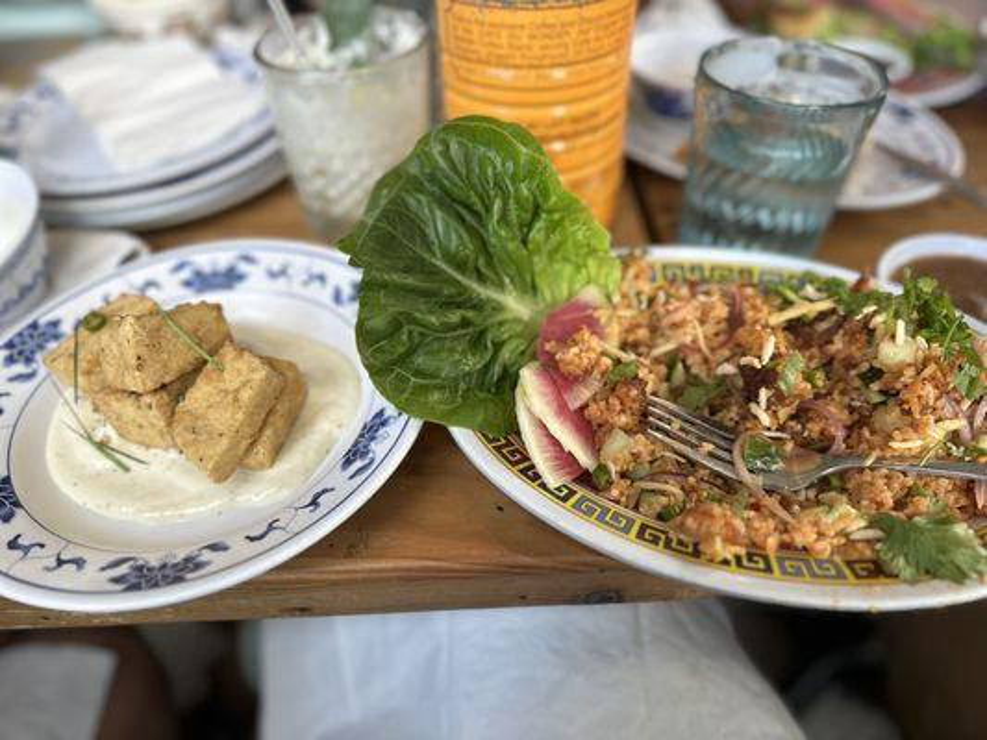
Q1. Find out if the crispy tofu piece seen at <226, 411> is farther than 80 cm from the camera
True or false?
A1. false

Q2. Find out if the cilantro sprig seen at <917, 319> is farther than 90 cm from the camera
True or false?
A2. false

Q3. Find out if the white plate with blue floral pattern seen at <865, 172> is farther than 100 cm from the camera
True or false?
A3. false

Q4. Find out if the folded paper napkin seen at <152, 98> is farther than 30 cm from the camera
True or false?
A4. true

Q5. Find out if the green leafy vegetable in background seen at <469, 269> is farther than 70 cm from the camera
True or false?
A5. false

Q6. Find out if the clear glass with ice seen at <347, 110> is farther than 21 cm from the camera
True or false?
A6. true

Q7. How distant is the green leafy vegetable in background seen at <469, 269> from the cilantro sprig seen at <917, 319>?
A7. 18.1 cm

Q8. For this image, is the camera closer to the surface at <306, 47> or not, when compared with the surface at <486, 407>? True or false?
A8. false

